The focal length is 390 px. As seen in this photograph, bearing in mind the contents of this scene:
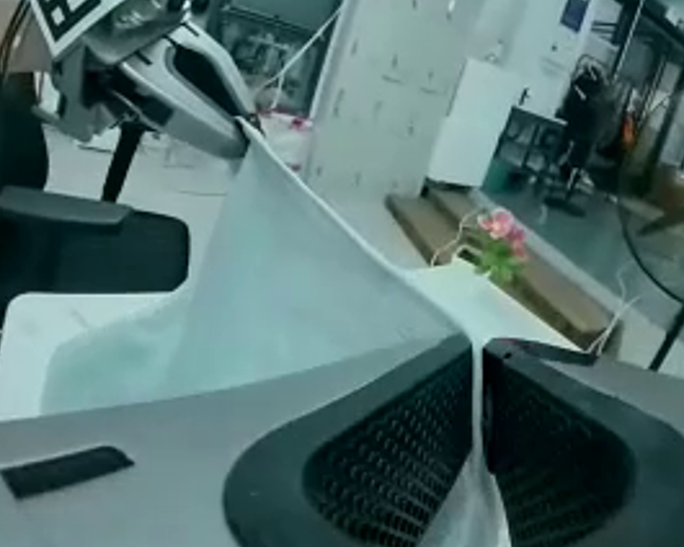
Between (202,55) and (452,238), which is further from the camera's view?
(452,238)

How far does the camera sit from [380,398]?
0.089m

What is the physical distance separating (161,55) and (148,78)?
0.025m

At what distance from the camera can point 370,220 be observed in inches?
107.56

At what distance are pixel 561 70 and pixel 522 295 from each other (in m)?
2.617

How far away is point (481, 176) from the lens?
118.91 inches

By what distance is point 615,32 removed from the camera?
3156 millimetres

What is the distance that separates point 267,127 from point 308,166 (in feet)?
1.293

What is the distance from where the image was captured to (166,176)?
2585mm

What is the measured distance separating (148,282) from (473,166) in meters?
2.620

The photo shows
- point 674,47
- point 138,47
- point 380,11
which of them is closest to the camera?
point 138,47

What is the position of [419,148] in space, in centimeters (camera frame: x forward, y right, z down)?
(284.5, 56.1, -93.8)

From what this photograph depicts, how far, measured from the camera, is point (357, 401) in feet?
0.295

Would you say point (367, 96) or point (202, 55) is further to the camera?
point (367, 96)

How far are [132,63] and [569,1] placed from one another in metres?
4.047

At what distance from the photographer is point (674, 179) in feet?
3.028

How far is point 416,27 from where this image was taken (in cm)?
230.0

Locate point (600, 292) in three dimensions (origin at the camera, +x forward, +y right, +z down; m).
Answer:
(1.865, 1.368, 0.182)

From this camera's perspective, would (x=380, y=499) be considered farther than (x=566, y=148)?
No

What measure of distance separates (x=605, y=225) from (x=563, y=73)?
1630mm

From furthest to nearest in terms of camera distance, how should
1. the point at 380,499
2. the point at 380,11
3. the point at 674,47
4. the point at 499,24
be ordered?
the point at 674,47, the point at 499,24, the point at 380,11, the point at 380,499

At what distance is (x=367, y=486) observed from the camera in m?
0.093

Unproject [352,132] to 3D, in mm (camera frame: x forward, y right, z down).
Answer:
(2686, 40, -975)
